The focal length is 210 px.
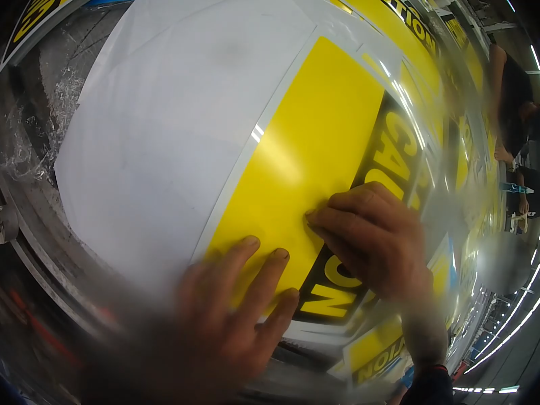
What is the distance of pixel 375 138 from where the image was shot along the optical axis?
22.1 centimetres

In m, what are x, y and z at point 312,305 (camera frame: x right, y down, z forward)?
(0.053, 0.127, 0.228)

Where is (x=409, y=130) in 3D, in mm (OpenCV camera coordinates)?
(207, -107, 243)

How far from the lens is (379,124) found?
0.726 ft

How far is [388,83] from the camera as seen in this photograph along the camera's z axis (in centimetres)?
22.0

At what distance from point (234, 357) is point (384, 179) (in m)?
0.251

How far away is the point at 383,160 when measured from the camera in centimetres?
23.1

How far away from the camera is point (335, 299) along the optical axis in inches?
9.37

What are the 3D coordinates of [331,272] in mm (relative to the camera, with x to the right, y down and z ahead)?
(73, 82, 227)

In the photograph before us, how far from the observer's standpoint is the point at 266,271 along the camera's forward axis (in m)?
0.169

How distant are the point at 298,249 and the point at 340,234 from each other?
6.0cm

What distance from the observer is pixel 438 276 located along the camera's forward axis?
1.034ft

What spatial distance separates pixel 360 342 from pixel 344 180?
0.911 feet

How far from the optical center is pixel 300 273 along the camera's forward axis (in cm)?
21.6

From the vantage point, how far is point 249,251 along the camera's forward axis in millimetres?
175
